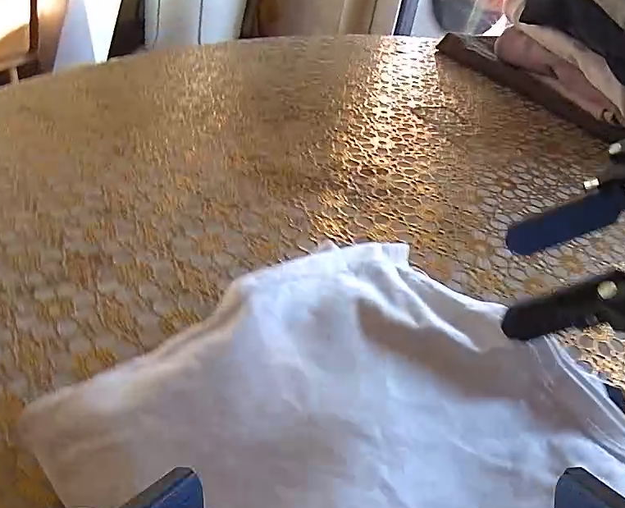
(1) How much farther away does the surface at (144, 302) sit than the surface at (615, 441), in mm?
Solution: Roughly 68 mm farther from the camera.
(2) How much farther away does the surface at (177, 125) sit than the surface at (499, 259), in mm?
Solution: Roughly 93 mm farther from the camera.
(3) How much farther away does the surface at (227, 6) sit than the surface at (395, 121), in mm?
Solution: Roughly 1211 mm farther from the camera.
(4) What's the range from the camera to the surface at (470, 92), in mm?
Solution: Roughly 673 mm from the viewpoint.
(5) Tell me the distance between the surface at (144, 302) and the surface at (470, 92). (in mm)
Solution: Close to 484 mm.
